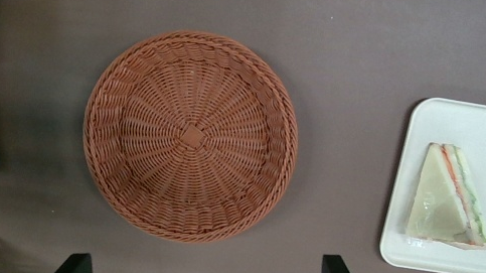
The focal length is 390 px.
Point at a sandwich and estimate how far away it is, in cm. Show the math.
Position in the image: (447, 211)
Opposite edges: (446, 242), (462, 154)
Size in the image = √((462 - 446)² + (242 - 154)²) = 89 px
True size ≈ 13.5 cm
Depth = focal length × true size / size in the image = 390 × 13.5 / 89 = 59.2 cm
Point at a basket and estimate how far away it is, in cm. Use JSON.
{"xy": [191, 135], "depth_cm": 57.5}
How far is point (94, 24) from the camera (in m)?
0.563
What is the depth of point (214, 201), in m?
0.587
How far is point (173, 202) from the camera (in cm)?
58.9
